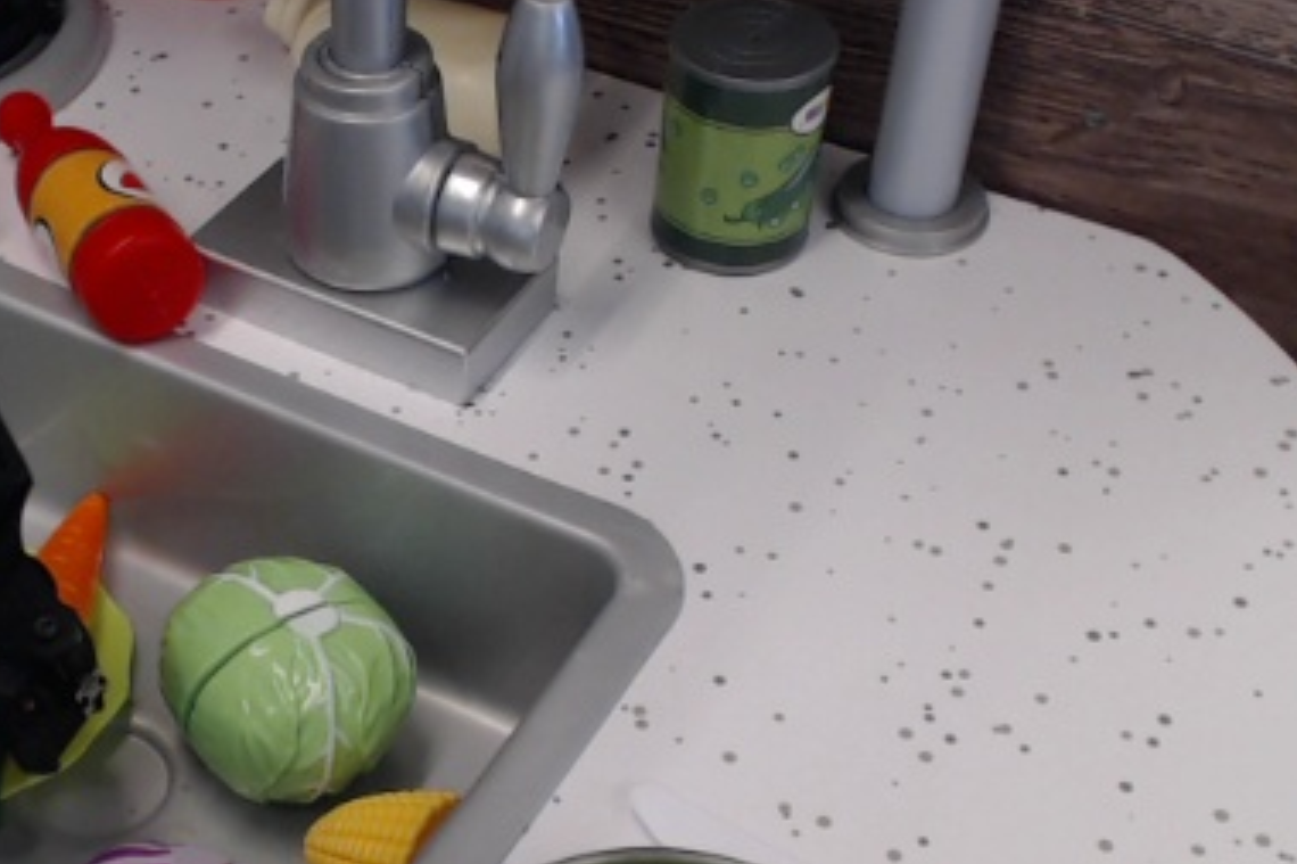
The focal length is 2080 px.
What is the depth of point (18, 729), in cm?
50.0
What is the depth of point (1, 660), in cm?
48.8
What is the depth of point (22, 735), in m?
0.50
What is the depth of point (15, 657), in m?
0.49
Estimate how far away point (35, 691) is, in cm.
49.0
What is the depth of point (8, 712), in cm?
49.3
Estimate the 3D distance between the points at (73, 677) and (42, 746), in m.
0.03
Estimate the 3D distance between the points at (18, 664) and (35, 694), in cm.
0.9
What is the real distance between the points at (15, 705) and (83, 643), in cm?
2.4
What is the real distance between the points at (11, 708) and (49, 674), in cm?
1.2
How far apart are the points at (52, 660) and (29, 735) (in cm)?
2.8
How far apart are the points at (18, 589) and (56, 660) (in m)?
0.02
